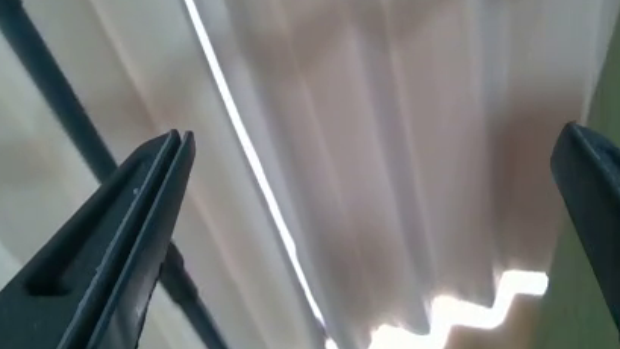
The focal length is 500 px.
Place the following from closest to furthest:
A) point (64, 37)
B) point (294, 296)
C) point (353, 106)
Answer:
point (64, 37) → point (353, 106) → point (294, 296)

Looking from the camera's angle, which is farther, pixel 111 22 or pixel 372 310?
pixel 372 310

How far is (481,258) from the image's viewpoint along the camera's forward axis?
1.104 meters

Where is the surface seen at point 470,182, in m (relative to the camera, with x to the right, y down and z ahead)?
(0.305, 0.015, 0.924)

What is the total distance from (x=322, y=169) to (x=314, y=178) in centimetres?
2.0

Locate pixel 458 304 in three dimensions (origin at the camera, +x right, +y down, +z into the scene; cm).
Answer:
(36.2, 31.6, 118.9)

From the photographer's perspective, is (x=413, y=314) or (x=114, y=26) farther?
(x=413, y=314)

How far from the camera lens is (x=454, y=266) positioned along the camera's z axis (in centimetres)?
109.8

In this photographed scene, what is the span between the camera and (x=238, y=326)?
101.7 cm

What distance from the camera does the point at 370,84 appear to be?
28.90 inches

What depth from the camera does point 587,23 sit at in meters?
0.762

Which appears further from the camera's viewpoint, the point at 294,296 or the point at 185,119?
the point at 294,296

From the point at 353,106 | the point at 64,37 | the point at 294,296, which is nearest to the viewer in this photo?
the point at 64,37

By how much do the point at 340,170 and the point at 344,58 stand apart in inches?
8.05

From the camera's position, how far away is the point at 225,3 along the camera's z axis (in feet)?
1.973

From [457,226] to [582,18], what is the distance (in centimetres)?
45.3

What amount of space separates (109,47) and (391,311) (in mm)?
826

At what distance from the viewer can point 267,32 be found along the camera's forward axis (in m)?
0.644

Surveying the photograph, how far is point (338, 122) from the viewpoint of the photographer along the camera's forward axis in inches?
29.99

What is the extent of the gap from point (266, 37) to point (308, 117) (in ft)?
0.479

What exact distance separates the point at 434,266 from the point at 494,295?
243 millimetres

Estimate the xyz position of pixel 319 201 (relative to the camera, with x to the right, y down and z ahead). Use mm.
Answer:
(15, 45, 854)

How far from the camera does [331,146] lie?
31.05 inches
